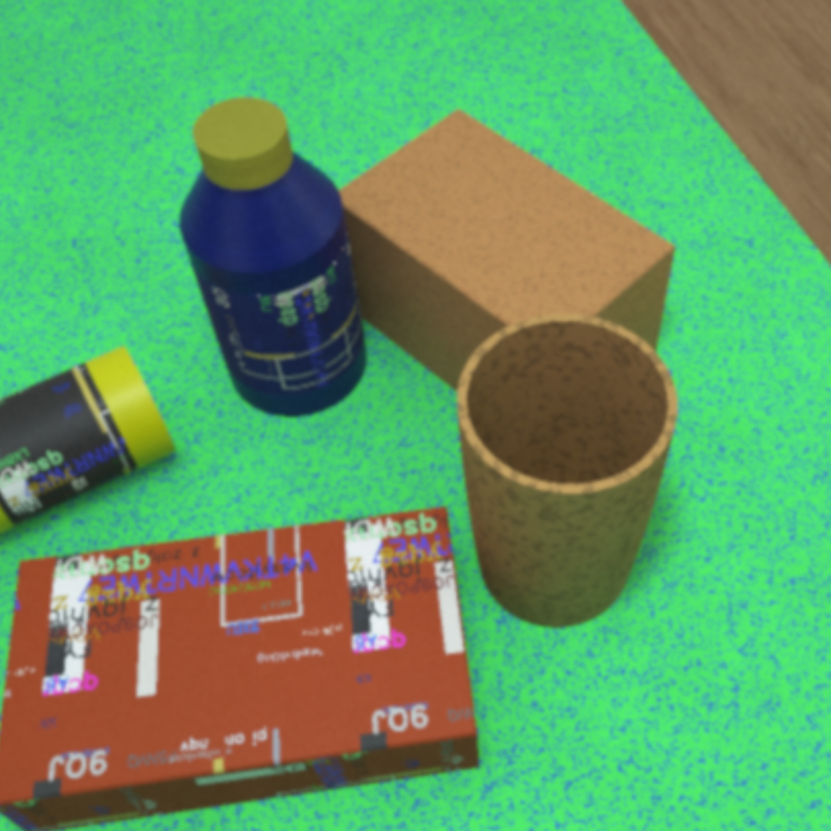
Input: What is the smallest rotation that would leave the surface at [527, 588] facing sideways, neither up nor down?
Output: 4 degrees
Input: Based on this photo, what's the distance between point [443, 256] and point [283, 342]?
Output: 6.6 centimetres
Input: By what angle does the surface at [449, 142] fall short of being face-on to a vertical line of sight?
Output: 0 degrees
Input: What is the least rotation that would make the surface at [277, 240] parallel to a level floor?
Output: 58 degrees
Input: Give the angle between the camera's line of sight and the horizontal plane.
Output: 55 degrees
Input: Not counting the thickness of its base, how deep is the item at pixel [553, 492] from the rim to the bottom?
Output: 9.5 centimetres
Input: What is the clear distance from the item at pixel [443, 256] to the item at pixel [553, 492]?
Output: 1.1 centimetres
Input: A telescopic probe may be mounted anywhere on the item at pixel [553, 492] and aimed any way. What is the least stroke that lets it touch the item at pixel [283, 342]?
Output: 7.8 centimetres
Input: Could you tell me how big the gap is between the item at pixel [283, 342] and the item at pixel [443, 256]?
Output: 0.5 centimetres
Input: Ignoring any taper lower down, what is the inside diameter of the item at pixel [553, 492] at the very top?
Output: 5.9 centimetres
